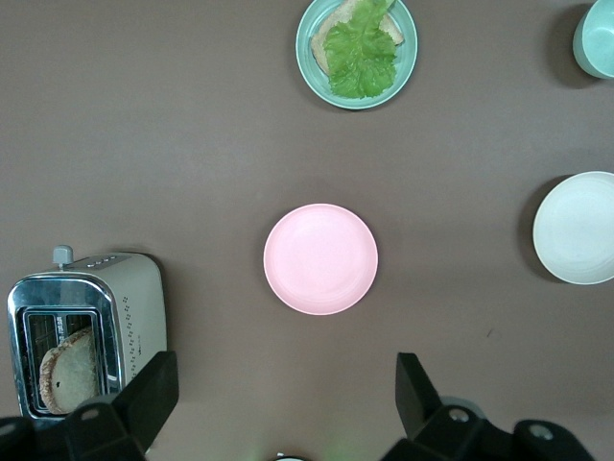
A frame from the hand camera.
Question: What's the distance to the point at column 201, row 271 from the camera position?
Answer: I'd say 68.1cm.

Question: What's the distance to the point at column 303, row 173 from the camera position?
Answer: I'd say 65.7cm.

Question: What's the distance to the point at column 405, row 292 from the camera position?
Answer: I'd say 68.4cm.

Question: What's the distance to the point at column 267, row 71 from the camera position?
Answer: I'd say 63.3cm.

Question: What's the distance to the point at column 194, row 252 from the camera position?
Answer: I'd say 67.6cm.

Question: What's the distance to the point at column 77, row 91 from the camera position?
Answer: I'd say 63.8cm.

